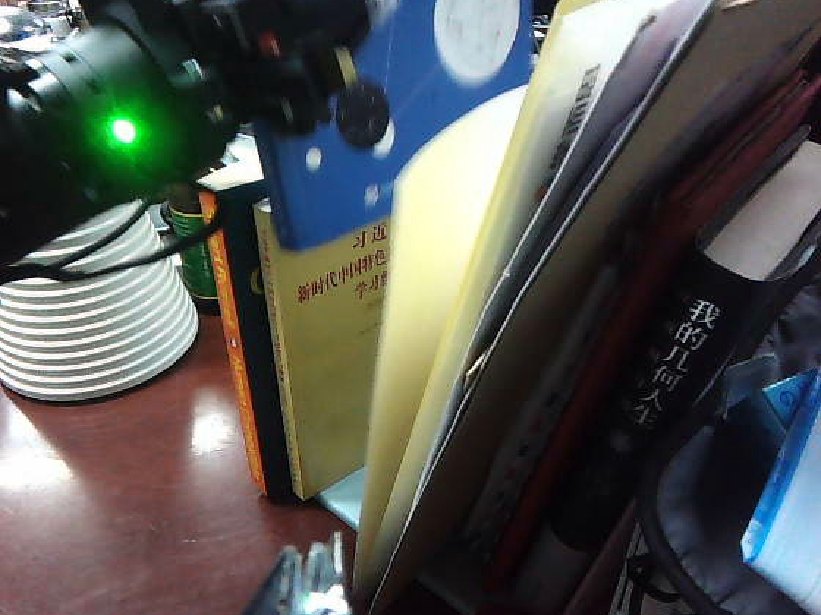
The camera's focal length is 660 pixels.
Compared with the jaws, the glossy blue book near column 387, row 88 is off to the right.
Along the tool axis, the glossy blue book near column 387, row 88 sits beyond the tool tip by 0.262 meters.
